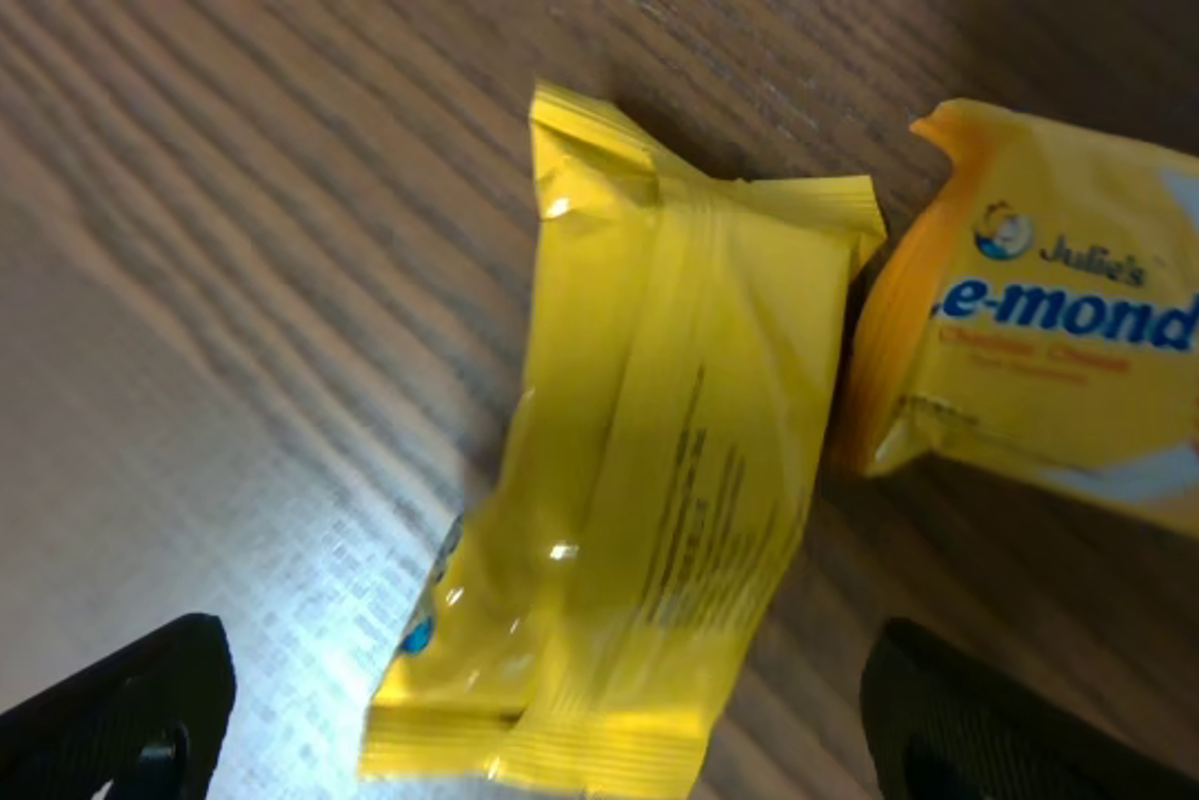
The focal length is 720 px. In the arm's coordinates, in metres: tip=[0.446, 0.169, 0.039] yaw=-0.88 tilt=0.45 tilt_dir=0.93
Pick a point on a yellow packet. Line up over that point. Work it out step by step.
Yellow packet: pixel (558, 685)
Spot straight below the gripper: (547, 616)
Gap right in the image ≈ 0.002 m
Gap up in the image ≈ -0.012 m
Image right, in the arm's axes = (cos(yaw), sin(yaw)) = (cos(-0.88), sin(-0.88)) = (0.637, -0.771)
Image up, in the arm's axes = (-sin(yaw), cos(yaw)) = (0.771, 0.637)
Move = gap right × image right + gap up × image up = 0.002 × (0.637, -0.771) + (-0.012) × (0.771, 0.637) = (-0.008, -0.009) m
New position = tip + move = (0.446, 0.169) + (-0.008, -0.009) = (0.438, 0.160) m
Length of the move = √((-0.008)² + (-0.009)²) = 0.012 m
Lined up already (within 0.02 m)? 0.012 < 0.02, so yes
